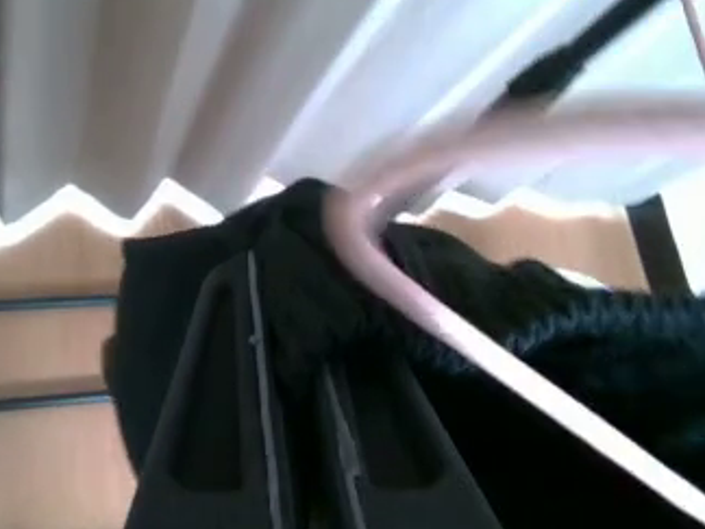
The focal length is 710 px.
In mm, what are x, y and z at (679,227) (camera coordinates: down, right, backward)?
(-77, 709, -1738)

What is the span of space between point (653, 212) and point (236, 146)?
1099 millimetres

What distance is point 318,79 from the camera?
933 mm

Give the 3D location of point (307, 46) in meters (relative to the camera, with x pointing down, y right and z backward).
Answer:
(-0.267, -0.059, -0.899)

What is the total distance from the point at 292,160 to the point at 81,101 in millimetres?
353

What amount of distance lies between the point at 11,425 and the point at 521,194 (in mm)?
1159

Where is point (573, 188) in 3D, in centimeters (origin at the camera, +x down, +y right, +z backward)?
(-16.2, 46.4, -166.5)

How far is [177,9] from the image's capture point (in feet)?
2.66

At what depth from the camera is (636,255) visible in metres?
1.82

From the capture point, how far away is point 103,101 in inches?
38.00

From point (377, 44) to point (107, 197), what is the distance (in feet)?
1.70

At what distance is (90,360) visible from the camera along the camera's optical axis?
1.16 metres

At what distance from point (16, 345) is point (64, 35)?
1.834 ft

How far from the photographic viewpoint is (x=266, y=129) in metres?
1.05

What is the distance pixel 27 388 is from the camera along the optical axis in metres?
1.10

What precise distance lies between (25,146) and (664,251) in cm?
141.6

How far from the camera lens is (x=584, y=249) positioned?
1756 millimetres

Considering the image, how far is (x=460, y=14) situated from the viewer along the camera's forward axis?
3.132 feet
